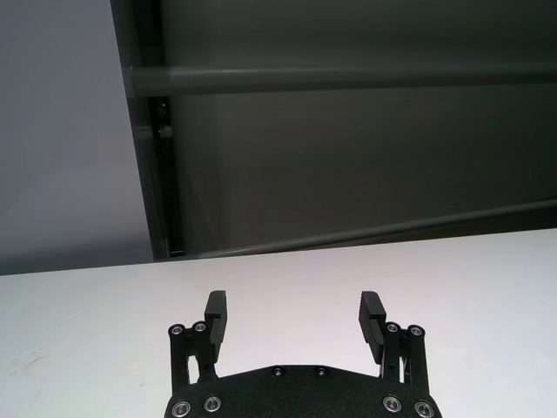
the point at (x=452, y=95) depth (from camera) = 0.962 metres
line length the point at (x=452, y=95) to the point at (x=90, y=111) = 0.935 metres
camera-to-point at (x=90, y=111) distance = 0.419 metres
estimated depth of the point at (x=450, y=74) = 0.703 metres
